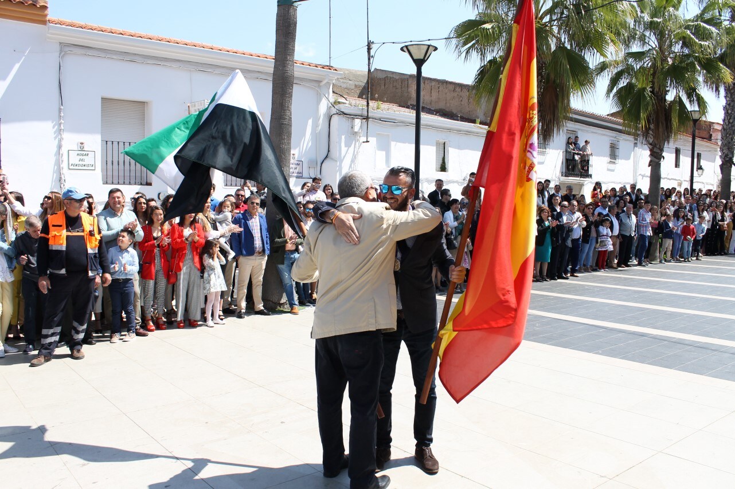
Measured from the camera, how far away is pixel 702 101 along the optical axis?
20.5 metres

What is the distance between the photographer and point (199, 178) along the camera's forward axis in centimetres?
512

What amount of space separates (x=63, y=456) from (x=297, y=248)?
601cm

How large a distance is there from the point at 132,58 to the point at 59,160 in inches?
123

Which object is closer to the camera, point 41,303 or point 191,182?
point 191,182

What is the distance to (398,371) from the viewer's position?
20.8 ft

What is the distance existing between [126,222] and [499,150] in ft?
19.0

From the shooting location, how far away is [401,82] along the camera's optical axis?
1139 inches

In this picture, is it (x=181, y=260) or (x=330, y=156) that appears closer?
(x=181, y=260)

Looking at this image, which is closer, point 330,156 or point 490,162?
point 490,162

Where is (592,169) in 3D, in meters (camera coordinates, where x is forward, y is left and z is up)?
(30.30, -11.32, 3.76)

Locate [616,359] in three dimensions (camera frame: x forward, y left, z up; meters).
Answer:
(6.91, -2.85, -1.32)

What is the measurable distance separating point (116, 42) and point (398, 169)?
13189 mm

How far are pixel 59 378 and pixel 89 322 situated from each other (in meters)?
1.40

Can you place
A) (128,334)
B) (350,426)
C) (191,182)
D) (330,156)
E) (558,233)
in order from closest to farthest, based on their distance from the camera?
(350,426) < (191,182) < (128,334) < (558,233) < (330,156)

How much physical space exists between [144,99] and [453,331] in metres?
13.9

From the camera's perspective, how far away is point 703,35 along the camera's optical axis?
19891 millimetres

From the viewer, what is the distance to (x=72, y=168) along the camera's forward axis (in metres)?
14.3

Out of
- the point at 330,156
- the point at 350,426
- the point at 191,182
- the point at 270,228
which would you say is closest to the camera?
the point at 350,426

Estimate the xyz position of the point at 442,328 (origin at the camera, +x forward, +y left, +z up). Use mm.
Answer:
(3738, -464, -525)

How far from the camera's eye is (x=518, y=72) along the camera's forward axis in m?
3.74

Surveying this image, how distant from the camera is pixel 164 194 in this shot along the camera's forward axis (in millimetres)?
15016

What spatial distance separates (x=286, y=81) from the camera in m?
9.75
